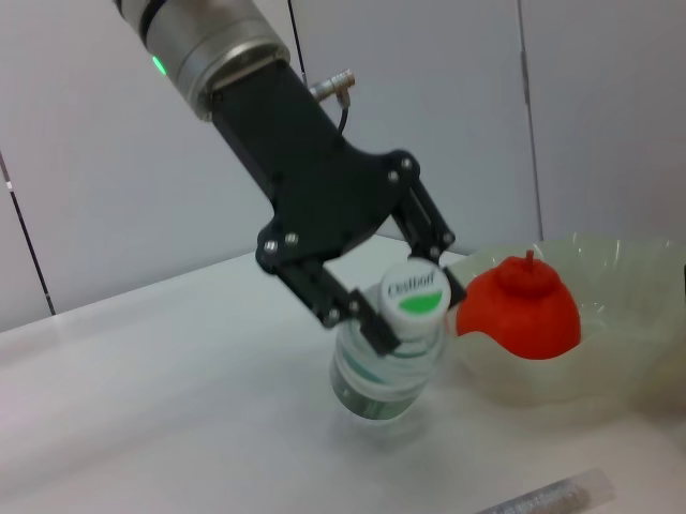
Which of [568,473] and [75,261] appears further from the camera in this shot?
[75,261]

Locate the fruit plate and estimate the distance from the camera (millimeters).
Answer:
[634, 353], 383 millimeters

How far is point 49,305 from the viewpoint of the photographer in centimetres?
82.8

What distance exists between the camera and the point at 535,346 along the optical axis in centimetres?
44.5

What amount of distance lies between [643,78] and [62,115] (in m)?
0.64

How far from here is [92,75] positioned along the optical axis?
0.80 m

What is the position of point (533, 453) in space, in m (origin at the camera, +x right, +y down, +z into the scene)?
(0.105, 0.112, 0.374)

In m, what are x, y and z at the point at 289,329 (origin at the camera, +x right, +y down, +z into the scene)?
(-0.058, 0.068, 0.620)

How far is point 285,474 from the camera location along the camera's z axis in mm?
396

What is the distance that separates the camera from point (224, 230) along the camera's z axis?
0.91 metres

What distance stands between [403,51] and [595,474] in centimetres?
51.5

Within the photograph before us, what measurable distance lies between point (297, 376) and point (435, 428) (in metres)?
0.14

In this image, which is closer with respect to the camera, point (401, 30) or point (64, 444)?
point (64, 444)

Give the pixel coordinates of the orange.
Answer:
(523,308)

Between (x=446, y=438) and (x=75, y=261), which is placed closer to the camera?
(x=446, y=438)

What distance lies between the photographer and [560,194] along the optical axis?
599 millimetres

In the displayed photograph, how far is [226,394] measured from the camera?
1.687ft

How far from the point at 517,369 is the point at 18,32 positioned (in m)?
0.69

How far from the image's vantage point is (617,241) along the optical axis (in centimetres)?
52.7
